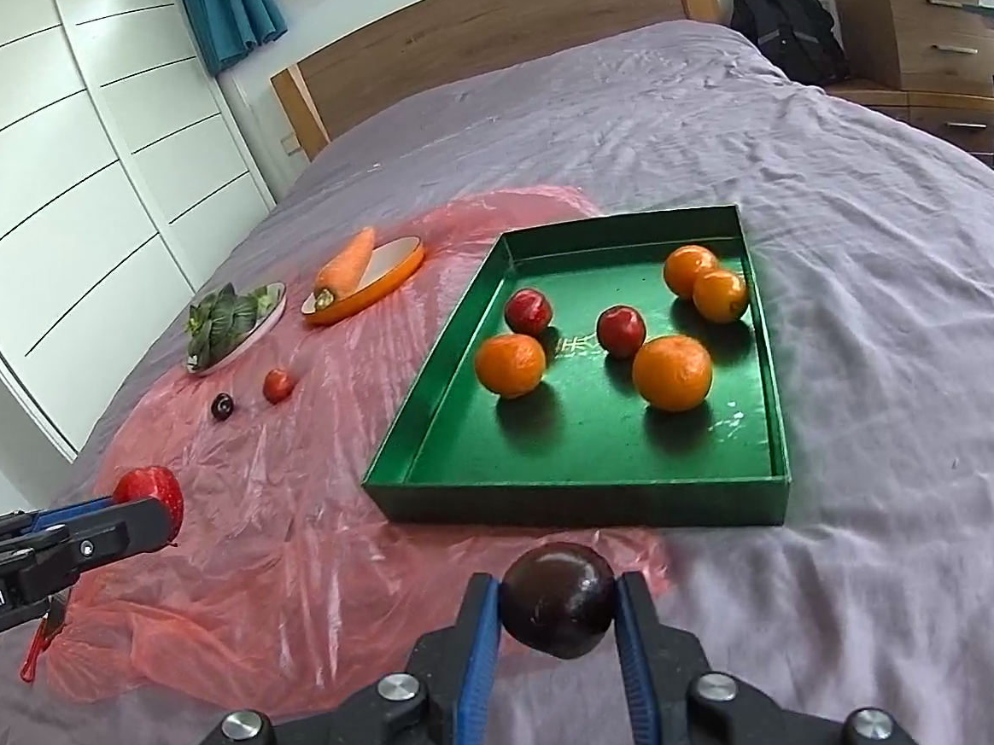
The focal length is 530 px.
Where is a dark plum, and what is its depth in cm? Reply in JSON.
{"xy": [558, 601], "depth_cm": 11.1}
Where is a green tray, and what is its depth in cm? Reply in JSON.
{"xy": [588, 496], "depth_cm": 24.2}
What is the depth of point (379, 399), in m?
0.377
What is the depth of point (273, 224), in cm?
115.9
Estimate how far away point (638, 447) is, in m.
0.283
